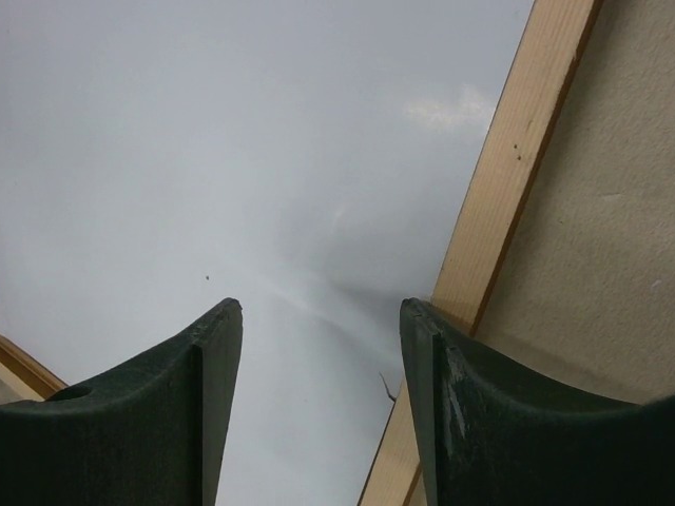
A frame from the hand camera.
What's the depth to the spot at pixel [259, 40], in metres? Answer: Approx. 0.178 m
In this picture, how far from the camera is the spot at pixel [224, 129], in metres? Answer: Approx. 0.195 m
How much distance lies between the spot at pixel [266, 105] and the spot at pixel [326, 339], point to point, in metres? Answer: Approx. 0.098 m
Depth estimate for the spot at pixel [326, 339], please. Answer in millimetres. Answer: Approx. 190 mm
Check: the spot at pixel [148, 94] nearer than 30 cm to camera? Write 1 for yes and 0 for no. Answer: 1
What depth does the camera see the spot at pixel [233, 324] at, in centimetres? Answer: Approx. 13.0 cm
